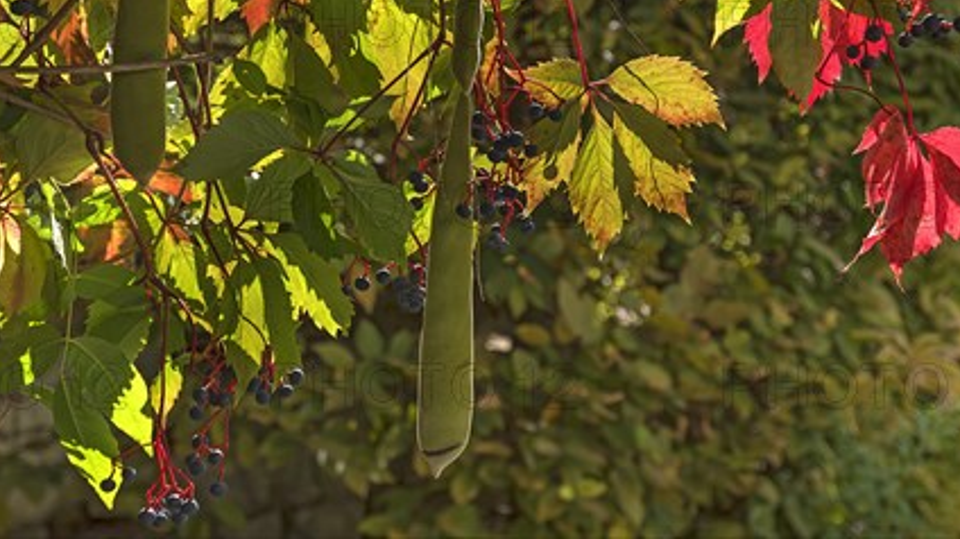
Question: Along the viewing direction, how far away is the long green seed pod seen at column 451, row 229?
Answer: 4.2 feet

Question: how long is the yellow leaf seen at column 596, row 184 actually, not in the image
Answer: 0.2 feet

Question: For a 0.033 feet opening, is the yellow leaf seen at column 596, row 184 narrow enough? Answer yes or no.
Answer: No

